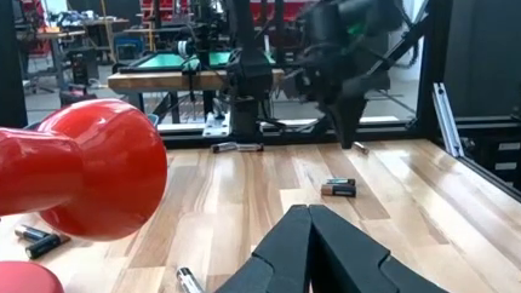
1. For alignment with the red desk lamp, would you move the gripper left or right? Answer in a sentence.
Compared with the jaws, the red desk lamp is off to the left.
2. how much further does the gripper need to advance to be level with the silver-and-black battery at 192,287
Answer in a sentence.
Along the gripper's pointing direction, the silver-and-black battery at 192,287 lies ahead of the fingertips by 19.9 cm.
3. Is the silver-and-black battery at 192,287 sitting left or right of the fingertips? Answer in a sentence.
Measured against the claw, the silver-and-black battery at 192,287 lies left.
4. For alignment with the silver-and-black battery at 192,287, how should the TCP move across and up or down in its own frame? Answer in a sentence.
To center the silver-and-black battery at 192,287 on the tool axis, the gripper moves 8.9 cm left and 18.0 cm down.
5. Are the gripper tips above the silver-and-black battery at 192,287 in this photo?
Yes.
